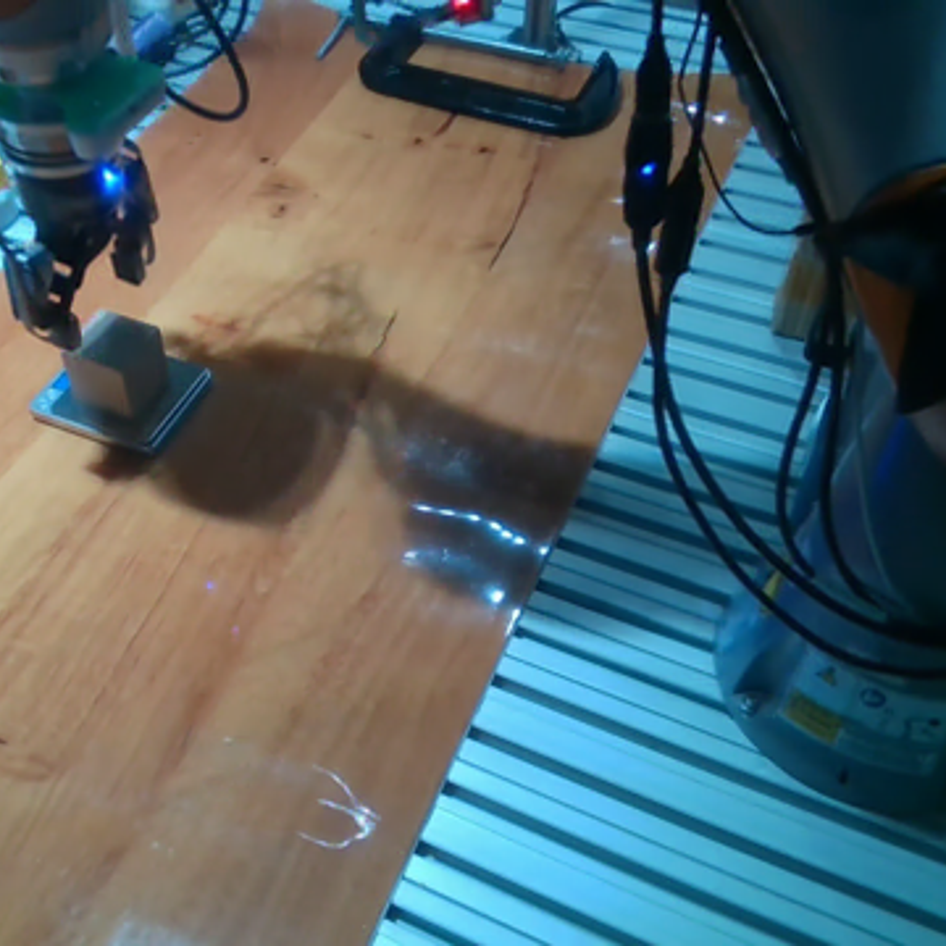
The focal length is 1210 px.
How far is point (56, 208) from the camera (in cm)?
84.6
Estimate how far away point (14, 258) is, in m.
0.859
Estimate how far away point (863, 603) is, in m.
0.683
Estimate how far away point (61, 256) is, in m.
0.880
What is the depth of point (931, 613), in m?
0.661
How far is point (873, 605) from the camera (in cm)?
67.9
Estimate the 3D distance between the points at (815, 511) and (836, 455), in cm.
3.5
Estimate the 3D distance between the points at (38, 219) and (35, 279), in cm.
4.3
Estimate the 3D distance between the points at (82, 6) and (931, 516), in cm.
57.4
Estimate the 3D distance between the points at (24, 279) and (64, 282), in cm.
3.8
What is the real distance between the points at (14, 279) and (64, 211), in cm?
6.5
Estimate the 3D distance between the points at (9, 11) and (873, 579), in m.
0.594
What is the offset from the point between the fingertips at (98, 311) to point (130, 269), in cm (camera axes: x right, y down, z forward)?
2.3, -3.6, 1.5
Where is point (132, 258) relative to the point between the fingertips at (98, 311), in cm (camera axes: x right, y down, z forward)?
2.7, -4.3, 0.3
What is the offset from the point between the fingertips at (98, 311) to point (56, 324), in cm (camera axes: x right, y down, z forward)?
-2.0, 1.8, -5.7
